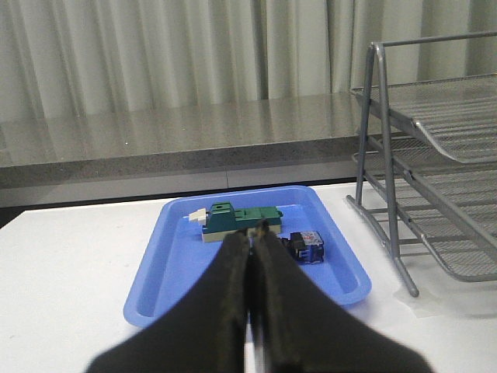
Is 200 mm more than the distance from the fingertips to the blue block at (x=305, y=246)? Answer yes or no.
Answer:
No.
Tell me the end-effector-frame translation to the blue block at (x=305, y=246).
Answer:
76 mm right, 187 mm down, 320 mm forward.
